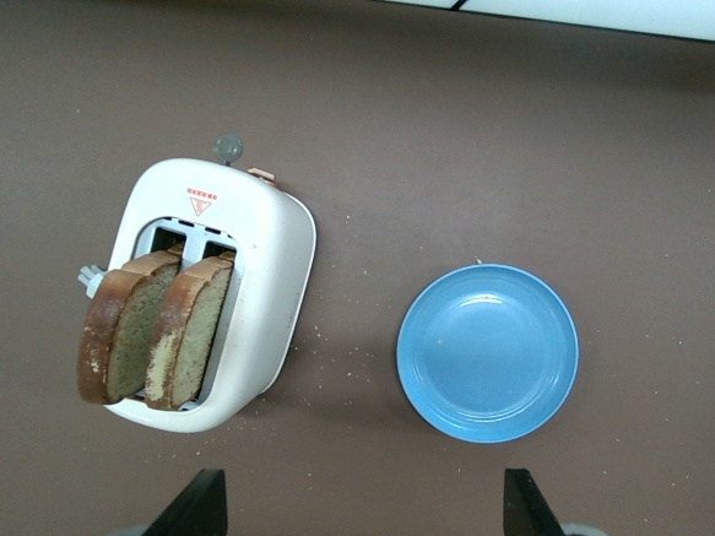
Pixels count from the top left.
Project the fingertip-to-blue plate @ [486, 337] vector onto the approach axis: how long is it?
About 36.9 cm.
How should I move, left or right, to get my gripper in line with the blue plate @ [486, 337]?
From what I can see, right.
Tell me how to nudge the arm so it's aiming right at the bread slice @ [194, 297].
12.3 cm to the left and 5.1 cm up, roughly.
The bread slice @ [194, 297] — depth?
Approximately 31.1 cm.
